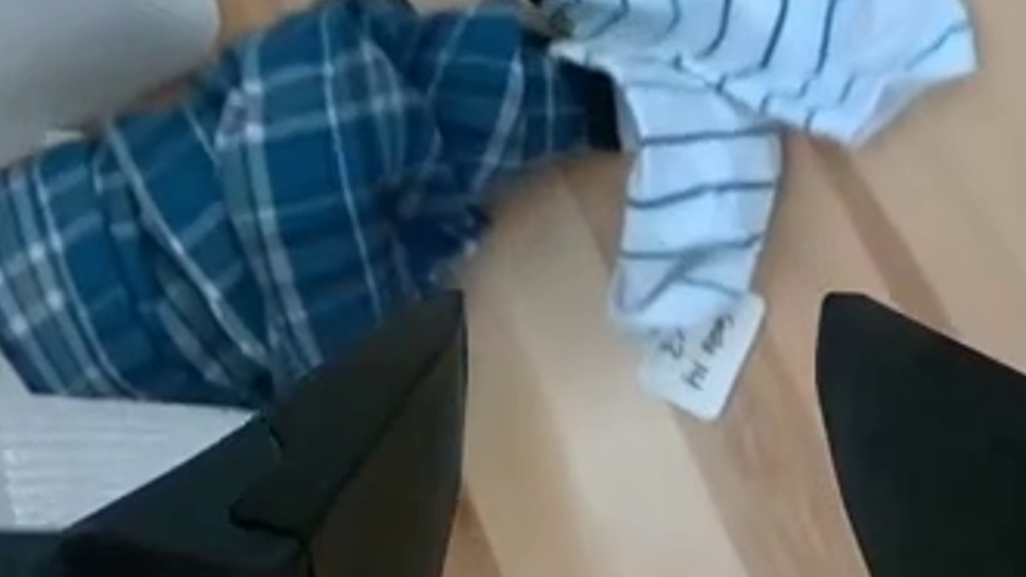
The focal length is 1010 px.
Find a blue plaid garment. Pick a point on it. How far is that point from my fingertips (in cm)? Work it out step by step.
Where the fingertips would meet: at (644, 350), depth ~ 11.0 cm
Blue plaid garment: at (193, 252), depth ~ 32.7 cm
Ahead = object depth - fingertip depth = 32.7 - 11.0 = 21.7 cm
Right of the fingertips ~ -12.7 cm
Down from the fingertips ~ 0.6 cm
Total distance = sqrt(ahead**2 + right**2 + down**2) = sqrt(21.7**2 + (-12.7)**2 + 0.6**2) = 25.2 cm
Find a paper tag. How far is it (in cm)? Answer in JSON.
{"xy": [689, 361], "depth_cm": 37.6}
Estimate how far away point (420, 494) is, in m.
0.085
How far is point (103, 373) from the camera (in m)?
0.340
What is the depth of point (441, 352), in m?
0.090
